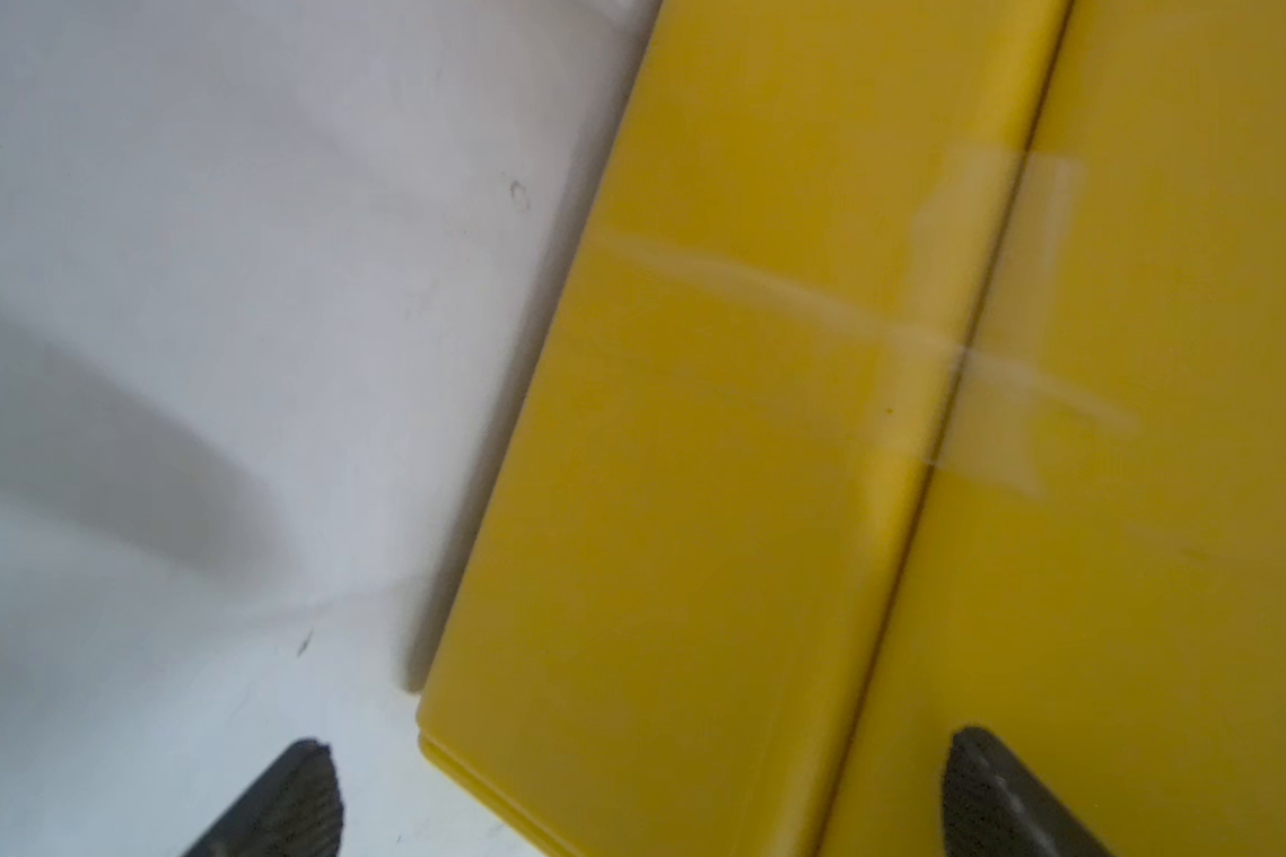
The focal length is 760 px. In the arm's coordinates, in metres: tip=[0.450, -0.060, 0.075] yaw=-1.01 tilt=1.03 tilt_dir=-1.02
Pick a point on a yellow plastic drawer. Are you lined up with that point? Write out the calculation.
Yellow plastic drawer: at (694, 534)
Going straight down, the gripper lands at: (318, 580)
Error right in the image: about 0.033 m
Error up in the image: about 0.006 m
Image right, in the arm's axes = (cos(yaw), sin(yaw)) = (cos(-1.01), sin(-1.01)) = (0.532, -0.847)
Image up, in the arm's axes = (-sin(yaw), cos(yaw)) = (0.847, 0.532)
Move = error right * image right + error up * image up = 0.033 * (0.532, -0.847) + 0.006 * (0.847, 0.532) = (0.023, -0.025) m
Target = tip + move = (0.450, -0.060) + (0.023, -0.025) = (0.473, -0.085) m
Distance to move = sqrt(0.023^2 + (-0.025)^2) = 0.034 m
Lined up (within 0.02 m)? 0.034 >= 0.02, so no
